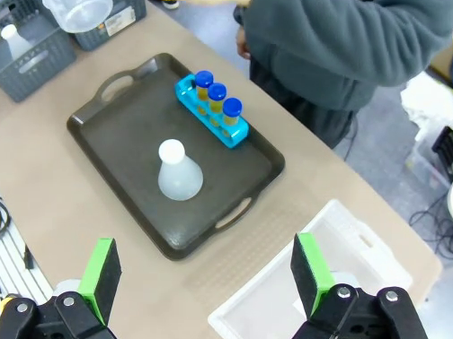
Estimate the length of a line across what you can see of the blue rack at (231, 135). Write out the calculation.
Physical span ≈ 17.6 cm
Edges: (180, 81), (243, 140)
Apparent span = √((243 - 180)² + (140 - 81)²) = 86 px
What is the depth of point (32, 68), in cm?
68.7
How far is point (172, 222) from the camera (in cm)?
58.6
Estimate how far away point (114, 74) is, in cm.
70.0
